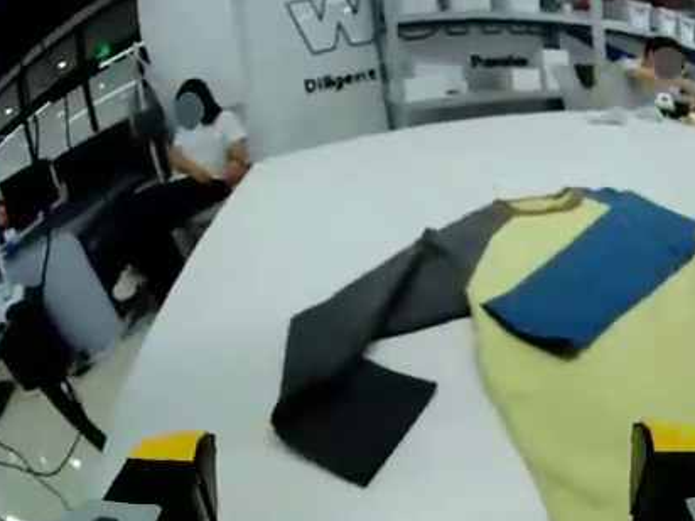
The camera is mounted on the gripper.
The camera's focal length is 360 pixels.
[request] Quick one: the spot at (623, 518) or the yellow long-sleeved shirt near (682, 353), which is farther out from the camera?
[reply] yellow long-sleeved shirt near (682, 353)
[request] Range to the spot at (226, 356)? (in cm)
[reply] 31
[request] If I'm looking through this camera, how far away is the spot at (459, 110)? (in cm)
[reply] 242
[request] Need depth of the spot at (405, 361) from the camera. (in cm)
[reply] 26
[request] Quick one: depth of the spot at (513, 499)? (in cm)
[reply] 14
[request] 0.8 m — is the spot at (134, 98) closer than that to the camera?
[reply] No.
